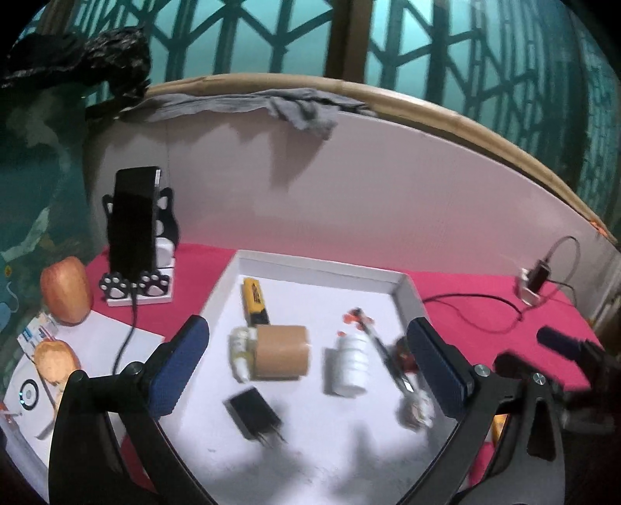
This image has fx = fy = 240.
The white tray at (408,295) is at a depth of 12.5 inches.
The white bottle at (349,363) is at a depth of 8.1 inches.
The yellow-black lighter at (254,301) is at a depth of 11.3 inches.
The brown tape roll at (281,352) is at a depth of 7.8 inches.
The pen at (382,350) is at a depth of 10.1 inches.
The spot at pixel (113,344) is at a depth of 7.8 inches.
